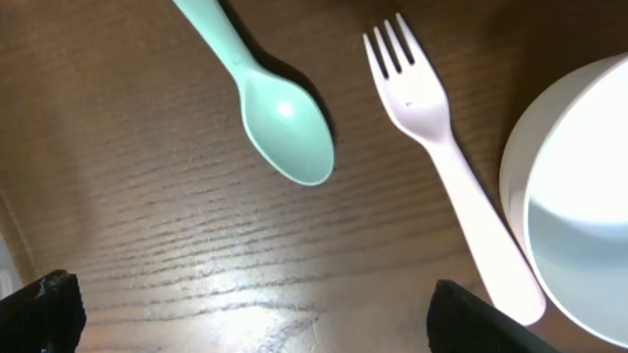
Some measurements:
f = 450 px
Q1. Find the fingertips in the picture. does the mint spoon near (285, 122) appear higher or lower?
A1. higher

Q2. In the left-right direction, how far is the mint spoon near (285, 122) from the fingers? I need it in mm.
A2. 15 mm to the right

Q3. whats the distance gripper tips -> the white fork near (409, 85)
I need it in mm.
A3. around 137 mm

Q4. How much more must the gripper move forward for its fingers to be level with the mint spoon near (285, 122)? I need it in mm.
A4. around 112 mm

